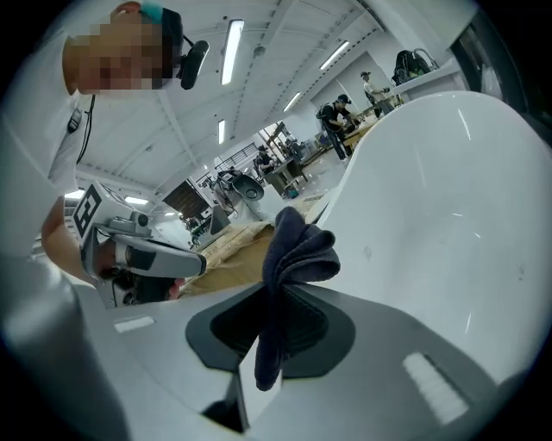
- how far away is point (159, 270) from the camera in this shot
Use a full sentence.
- Measured from the camera, point (159, 270) is 9.3 centimeters away.
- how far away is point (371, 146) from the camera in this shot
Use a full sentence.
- Measured from the camera, point (371, 146) is 49.5 centimeters away.
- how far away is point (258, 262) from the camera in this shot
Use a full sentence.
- Measured from the camera, point (258, 262) is 31.6 centimeters away.
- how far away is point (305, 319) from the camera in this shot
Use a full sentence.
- Measured from the camera, point (305, 319) is 6.9 centimeters away.
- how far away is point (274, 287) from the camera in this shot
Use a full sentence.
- Measured from the camera, point (274, 287) is 9.6 centimeters away.
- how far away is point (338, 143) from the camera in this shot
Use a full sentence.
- Measured from the camera, point (338, 143) is 246.5 centimeters away.
